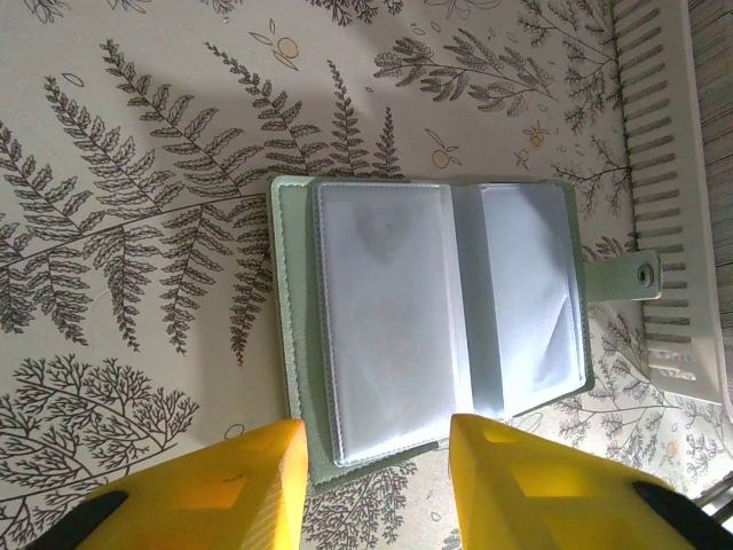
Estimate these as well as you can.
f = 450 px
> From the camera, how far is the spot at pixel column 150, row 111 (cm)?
roughly 13.3 centimetres
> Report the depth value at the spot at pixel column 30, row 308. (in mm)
roughly 115 millimetres
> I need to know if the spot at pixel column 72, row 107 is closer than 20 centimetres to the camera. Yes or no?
yes
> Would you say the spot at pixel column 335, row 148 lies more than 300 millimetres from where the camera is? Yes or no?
no
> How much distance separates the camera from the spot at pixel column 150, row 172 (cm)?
roughly 13.2 centimetres
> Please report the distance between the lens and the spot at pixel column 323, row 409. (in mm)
roughly 147 millimetres
